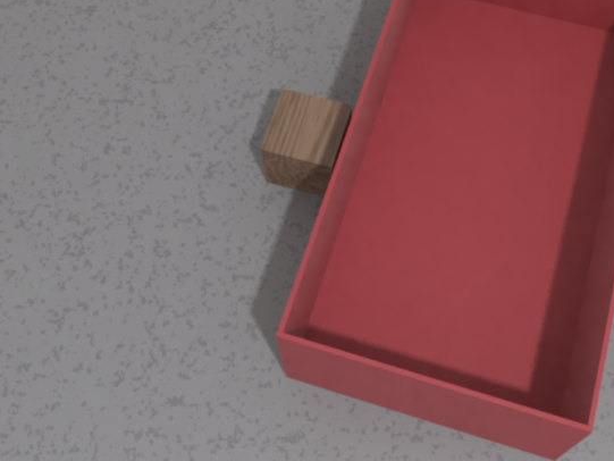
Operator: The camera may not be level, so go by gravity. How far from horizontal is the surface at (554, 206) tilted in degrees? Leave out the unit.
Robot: 0
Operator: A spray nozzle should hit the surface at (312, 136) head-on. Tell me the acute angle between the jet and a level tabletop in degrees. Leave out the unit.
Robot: 90
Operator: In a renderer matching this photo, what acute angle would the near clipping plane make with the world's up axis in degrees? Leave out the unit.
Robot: 67
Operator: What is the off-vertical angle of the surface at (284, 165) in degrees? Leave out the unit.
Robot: 0
